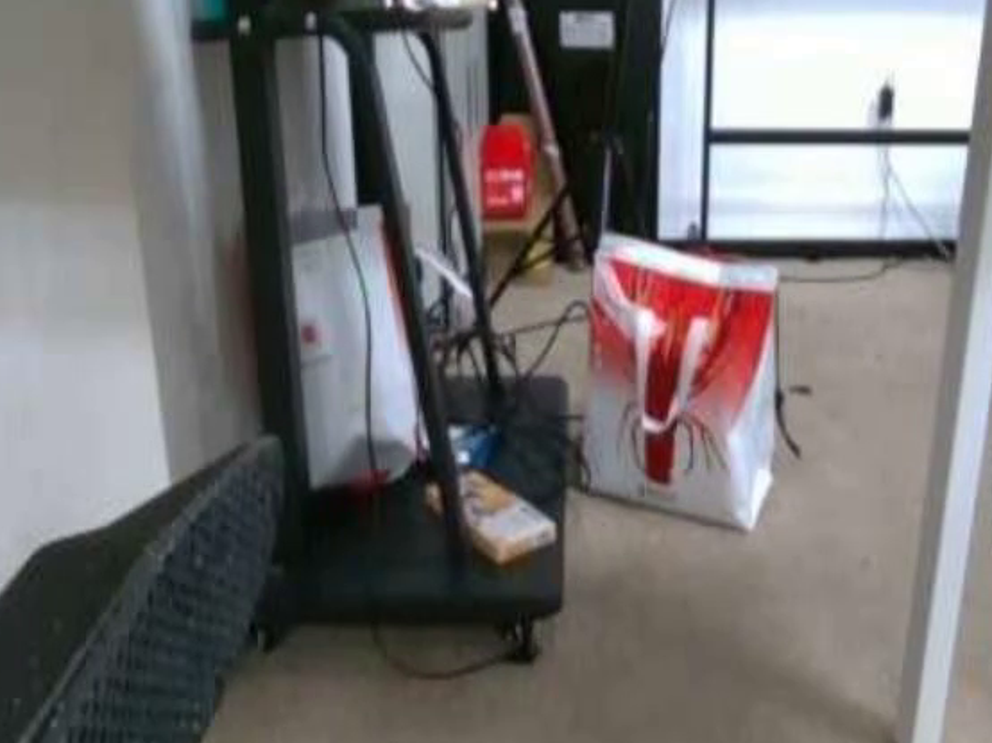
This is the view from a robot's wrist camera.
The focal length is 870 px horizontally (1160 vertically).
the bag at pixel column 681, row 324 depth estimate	1.31 meters
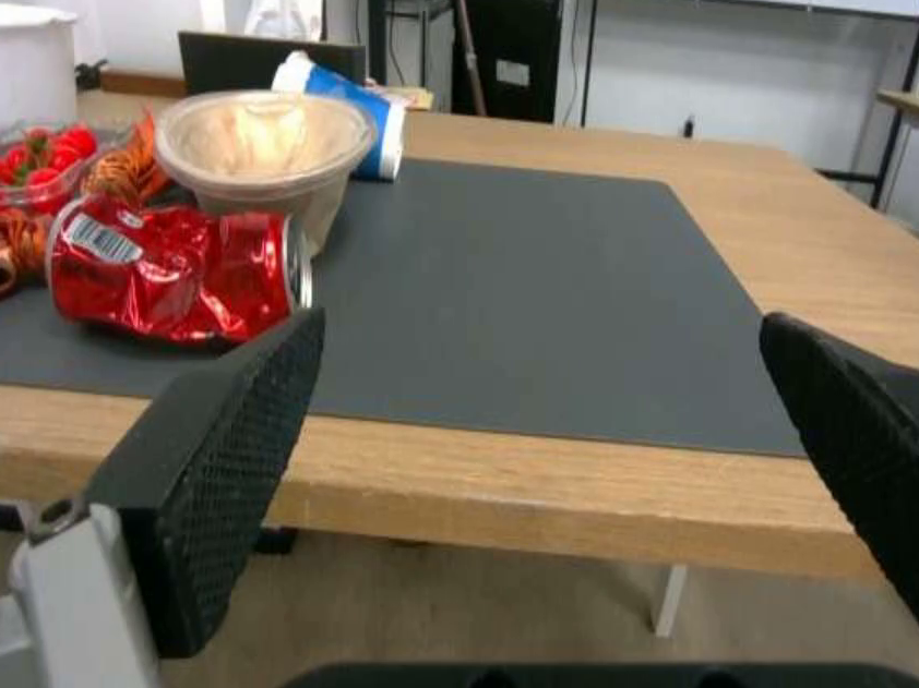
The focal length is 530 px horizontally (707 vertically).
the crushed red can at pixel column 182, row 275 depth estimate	0.29 meters
